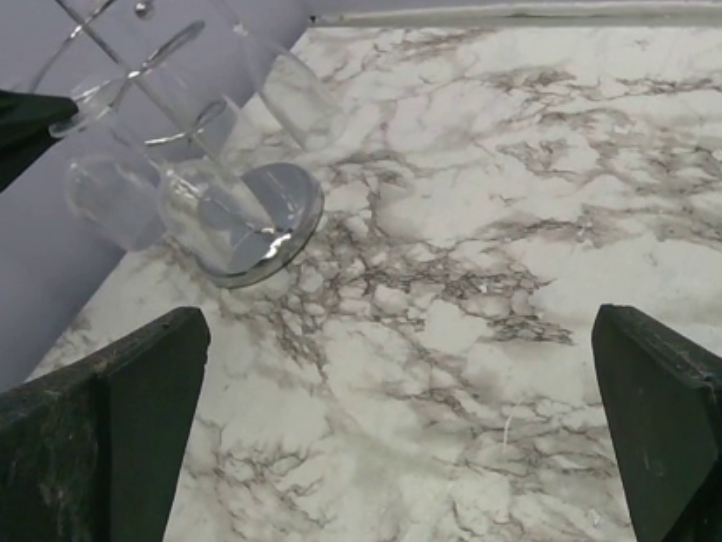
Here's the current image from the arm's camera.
Which has the lower depth value, the point at (x=548, y=304) or the point at (x=421, y=105)?

Looks like the point at (x=548, y=304).

Which has the lower depth value, the point at (x=553, y=105) or the point at (x=619, y=216)?

Looks like the point at (x=619, y=216).

Which has the lower depth value, the point at (x=529, y=375) or the point at (x=211, y=490)?

Looks like the point at (x=529, y=375).

i need the depth for the point at (x=658, y=133)
In cm, please.

About 52.9 cm.

If you measured straight from the point at (x=553, y=105) to the point at (x=421, y=105) with a ruler, what would you get? In cm, please.

They're about 15.0 cm apart.

How far do you reckon the point at (x=529, y=375) is from the point at (x=658, y=133)? In cm, please.

Around 22.9 cm.

